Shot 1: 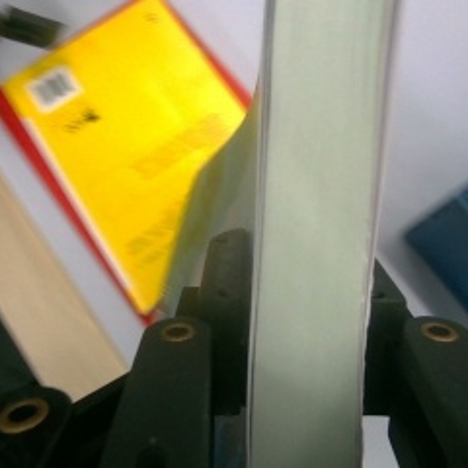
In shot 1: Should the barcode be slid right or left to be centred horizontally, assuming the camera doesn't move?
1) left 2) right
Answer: 2)
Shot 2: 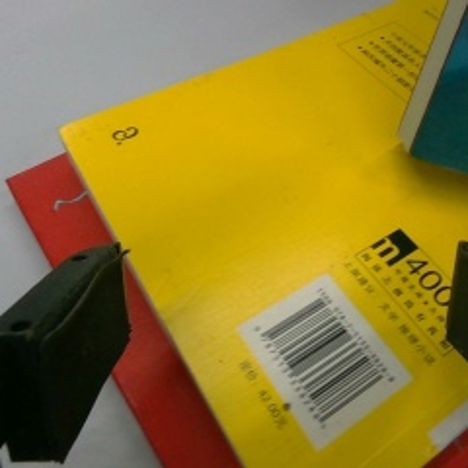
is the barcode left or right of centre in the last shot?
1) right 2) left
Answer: 1)
